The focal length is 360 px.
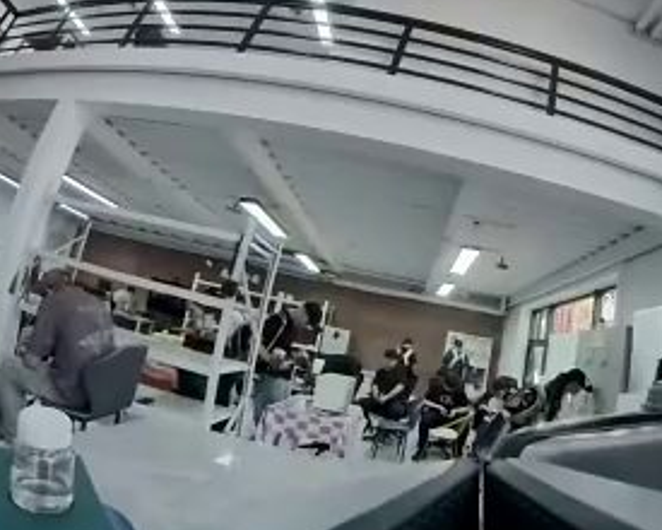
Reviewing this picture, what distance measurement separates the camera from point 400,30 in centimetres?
280.5

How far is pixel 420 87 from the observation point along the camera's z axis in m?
2.384

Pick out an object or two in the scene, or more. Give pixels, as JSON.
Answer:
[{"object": "jar", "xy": [46, 461]}]

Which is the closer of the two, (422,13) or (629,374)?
(629,374)

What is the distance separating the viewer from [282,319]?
3.368 m

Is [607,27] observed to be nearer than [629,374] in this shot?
No

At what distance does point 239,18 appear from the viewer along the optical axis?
304.8cm

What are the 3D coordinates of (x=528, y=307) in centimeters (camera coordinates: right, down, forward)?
(299.8, 66.0, 501.6)

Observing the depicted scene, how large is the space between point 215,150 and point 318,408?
2.767m

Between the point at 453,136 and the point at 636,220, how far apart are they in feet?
5.341

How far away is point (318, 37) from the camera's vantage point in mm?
2866

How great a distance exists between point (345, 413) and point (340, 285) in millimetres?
3334

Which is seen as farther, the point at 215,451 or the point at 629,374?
the point at 629,374

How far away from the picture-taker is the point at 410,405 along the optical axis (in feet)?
14.940

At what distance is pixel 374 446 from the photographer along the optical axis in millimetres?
4421

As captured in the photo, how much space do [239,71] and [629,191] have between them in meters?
3.006

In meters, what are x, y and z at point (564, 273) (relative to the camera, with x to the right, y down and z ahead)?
(3.124, 0.094, 4.232)

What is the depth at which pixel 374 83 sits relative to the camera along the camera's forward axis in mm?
2438
